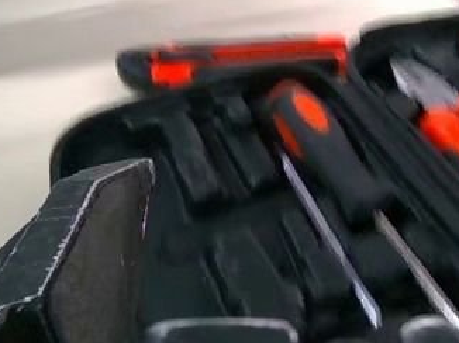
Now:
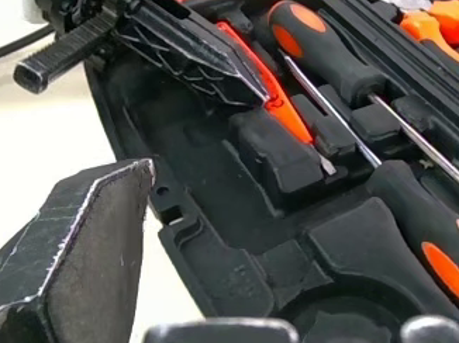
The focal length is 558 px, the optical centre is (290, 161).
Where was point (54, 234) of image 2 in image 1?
on the gripper
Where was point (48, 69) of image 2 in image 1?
moved
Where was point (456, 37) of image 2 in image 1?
out of view
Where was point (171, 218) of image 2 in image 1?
out of view
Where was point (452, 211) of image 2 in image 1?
out of view
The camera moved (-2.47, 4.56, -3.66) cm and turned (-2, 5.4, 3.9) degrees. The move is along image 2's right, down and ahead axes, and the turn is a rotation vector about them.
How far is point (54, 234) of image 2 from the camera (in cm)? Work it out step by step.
Same point in image 1: it moves with the camera, so can't triangulate
Depth ≈ 6.7 cm
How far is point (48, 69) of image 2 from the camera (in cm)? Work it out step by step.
Same point in image 1: it moved, so can't triangulate
Depth ≈ 23.1 cm
